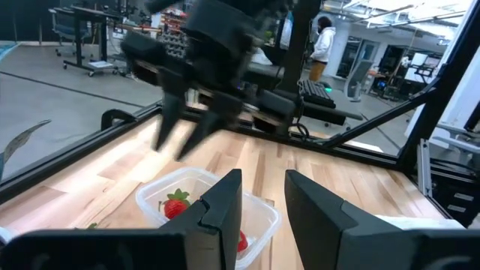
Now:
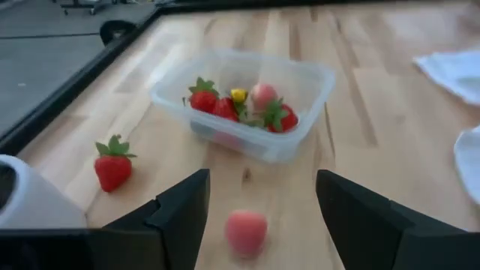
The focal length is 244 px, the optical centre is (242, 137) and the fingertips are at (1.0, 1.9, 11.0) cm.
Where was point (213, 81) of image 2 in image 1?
[188, 192]
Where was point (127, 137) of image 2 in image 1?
[98, 223]
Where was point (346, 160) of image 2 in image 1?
out of view
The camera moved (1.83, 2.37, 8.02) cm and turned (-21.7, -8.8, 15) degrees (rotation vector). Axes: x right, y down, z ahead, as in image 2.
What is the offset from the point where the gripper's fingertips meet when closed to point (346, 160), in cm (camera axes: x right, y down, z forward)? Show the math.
Match in image 1: out of view, so can't triangulate
Estimated depth ≈ 24.5 cm
Right of the camera ≈ 10.6 cm
Down from the camera ≈ 2.3 cm
From the fingertips = (right, down, depth) - fingertips = (10.6, 2.3, 24.5) - (1.0, 1.9, 11.0) = (9.6, 0.4, 13.5) cm
Between the fingers? no
